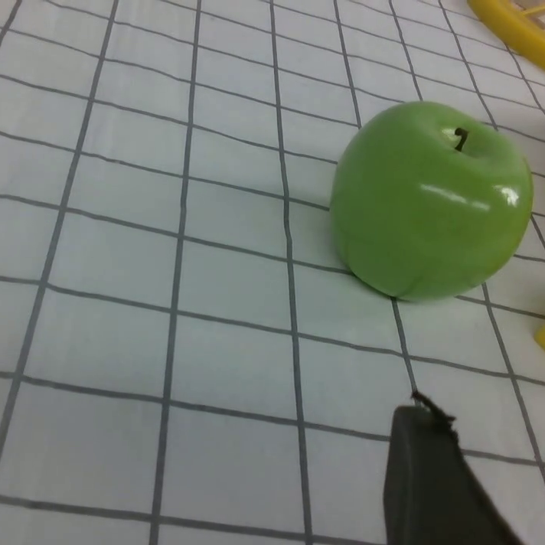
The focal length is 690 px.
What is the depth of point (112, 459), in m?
0.210
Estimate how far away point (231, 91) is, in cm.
37.2
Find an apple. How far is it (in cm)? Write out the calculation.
Location: (433, 188)
Edges: (339, 161), (515, 249)
Size in the image = √((515 - 339)² + (249 - 161)²) = 197 px
Real size ≈ 7.6 cm
Depth = focal length · real size / size in the image = 690 · 7.6 / 197 = 26.6 cm
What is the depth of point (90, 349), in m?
0.234
